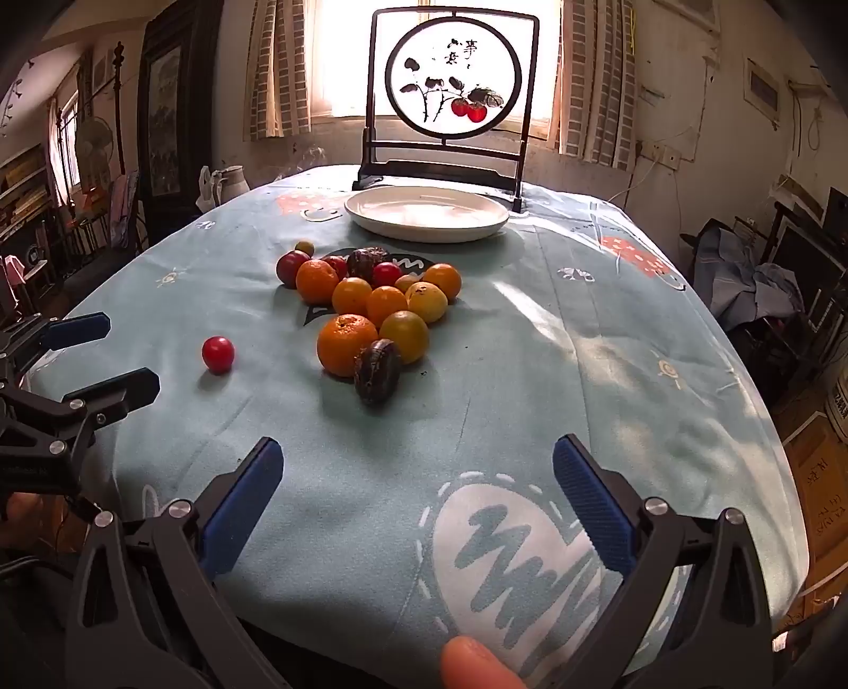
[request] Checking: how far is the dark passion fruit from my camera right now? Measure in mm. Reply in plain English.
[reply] Estimated at 193 mm.
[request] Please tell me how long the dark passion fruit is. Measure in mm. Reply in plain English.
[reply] 44 mm or so.
